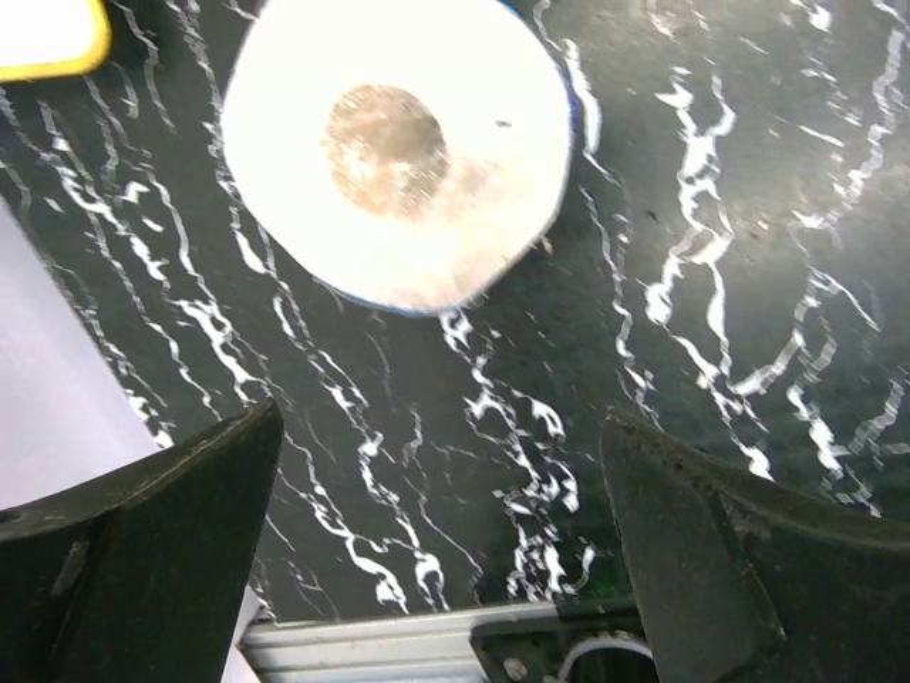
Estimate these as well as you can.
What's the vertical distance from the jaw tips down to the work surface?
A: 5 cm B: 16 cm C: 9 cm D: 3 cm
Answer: B
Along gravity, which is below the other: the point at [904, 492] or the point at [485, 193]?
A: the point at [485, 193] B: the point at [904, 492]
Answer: B
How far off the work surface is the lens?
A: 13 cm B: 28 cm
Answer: B
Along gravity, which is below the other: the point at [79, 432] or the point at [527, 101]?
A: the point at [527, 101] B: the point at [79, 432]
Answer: B
